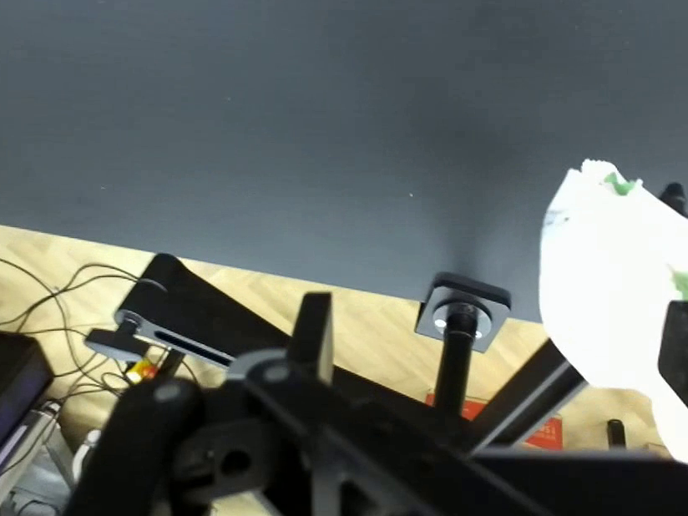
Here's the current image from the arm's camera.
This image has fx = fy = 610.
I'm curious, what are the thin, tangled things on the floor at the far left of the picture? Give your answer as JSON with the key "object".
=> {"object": "black cables"}
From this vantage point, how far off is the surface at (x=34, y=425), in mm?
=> ~2539mm
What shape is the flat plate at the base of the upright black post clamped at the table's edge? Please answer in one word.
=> Square
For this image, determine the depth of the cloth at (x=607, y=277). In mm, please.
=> ~214mm
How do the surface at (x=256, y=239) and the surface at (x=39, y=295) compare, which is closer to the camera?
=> the surface at (x=256, y=239)
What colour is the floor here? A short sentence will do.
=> The floor is a light tan wood colour.
